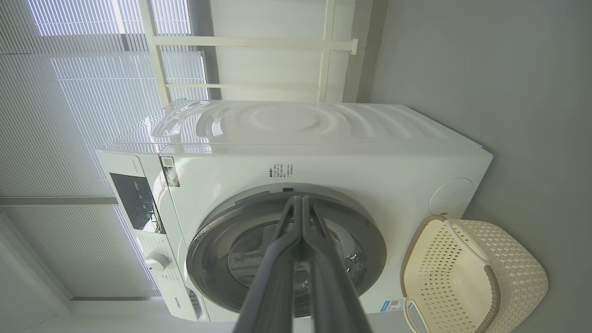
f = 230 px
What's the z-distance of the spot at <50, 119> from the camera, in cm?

approx. 127.5 centimeters

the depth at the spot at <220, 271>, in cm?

approx. 53.9 centimeters

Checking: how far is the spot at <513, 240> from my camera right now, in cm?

approx. 39.7 centimeters

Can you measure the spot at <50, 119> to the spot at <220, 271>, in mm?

approx. 1554 millimeters

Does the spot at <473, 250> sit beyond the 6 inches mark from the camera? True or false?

true

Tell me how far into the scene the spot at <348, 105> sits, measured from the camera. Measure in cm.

approx. 70.8 centimeters

